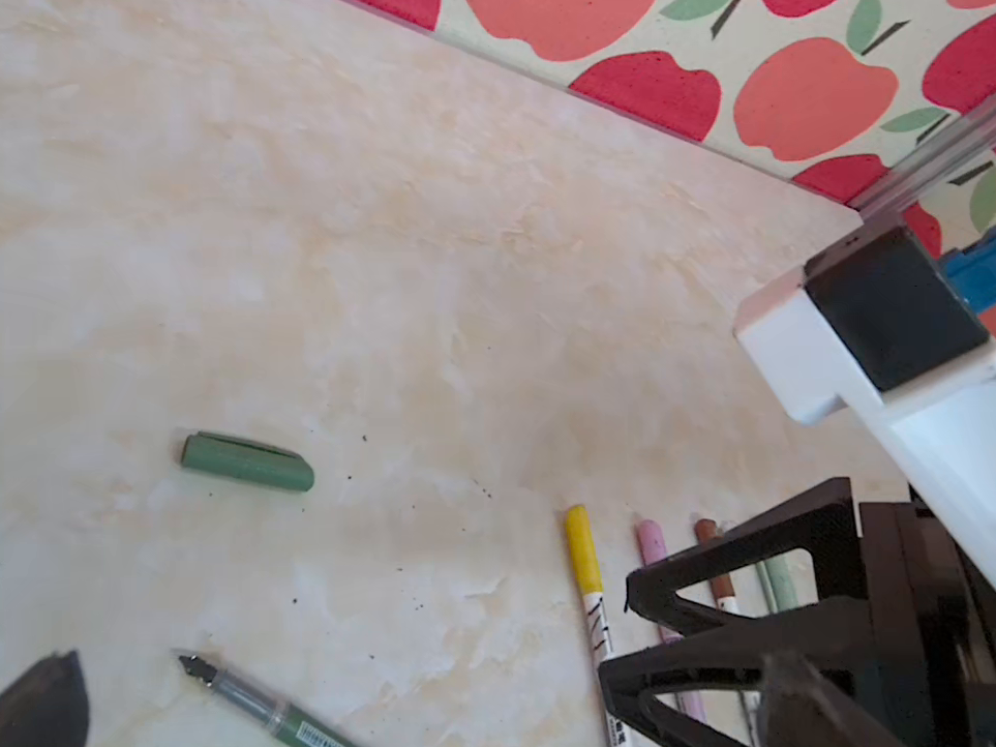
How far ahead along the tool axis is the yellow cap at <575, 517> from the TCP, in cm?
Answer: 22.2 cm.
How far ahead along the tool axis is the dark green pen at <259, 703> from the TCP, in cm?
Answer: 10.8 cm.
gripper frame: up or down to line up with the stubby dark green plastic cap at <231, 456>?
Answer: Down.
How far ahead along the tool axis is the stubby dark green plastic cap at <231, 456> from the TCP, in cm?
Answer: 17.9 cm.
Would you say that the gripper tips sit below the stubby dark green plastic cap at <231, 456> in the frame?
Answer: Yes.
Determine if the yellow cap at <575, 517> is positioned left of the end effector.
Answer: No.
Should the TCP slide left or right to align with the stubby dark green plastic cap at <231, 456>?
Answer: Left.
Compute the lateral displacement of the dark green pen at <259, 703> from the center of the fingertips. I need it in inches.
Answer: 2.3 in left.
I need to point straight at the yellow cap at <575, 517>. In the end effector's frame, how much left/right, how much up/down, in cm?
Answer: 8.8 cm right / 18.3 cm down.
